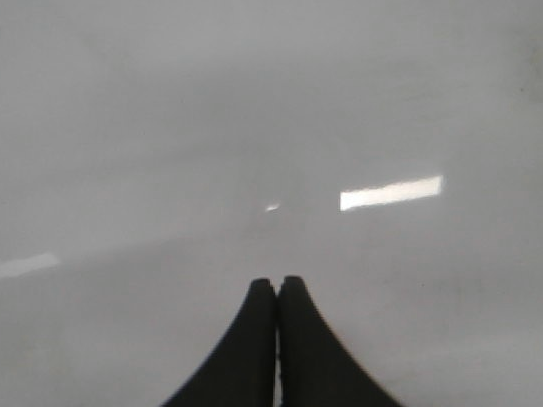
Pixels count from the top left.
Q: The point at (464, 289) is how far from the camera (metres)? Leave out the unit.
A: 0.196
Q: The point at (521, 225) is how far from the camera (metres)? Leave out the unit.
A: 0.192
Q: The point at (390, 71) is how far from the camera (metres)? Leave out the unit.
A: 0.192
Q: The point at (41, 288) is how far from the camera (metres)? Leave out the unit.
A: 0.211
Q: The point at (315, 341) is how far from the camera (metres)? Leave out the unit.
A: 0.085
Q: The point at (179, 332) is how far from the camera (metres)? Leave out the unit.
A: 0.208
